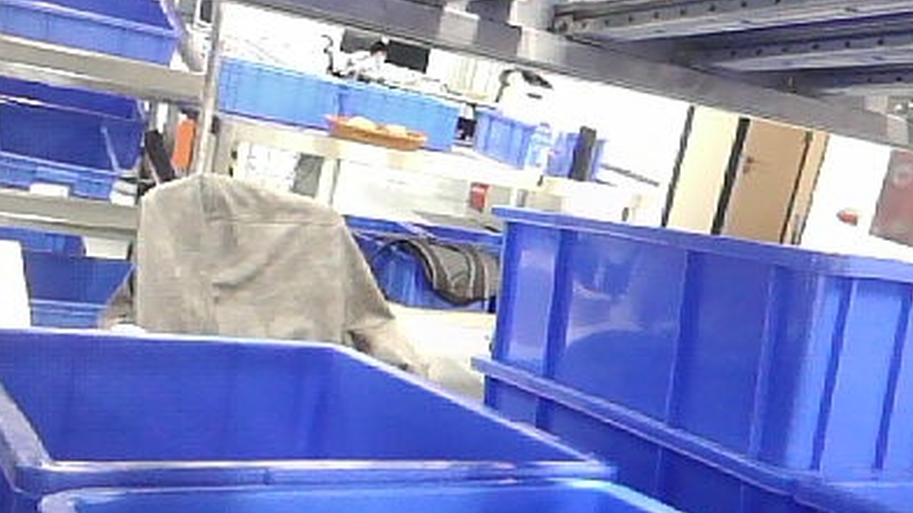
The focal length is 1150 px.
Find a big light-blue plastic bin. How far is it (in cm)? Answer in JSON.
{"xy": [802, 360], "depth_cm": 84.7}
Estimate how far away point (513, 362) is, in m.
1.12
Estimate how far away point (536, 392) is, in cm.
106.7
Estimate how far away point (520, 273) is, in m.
1.13
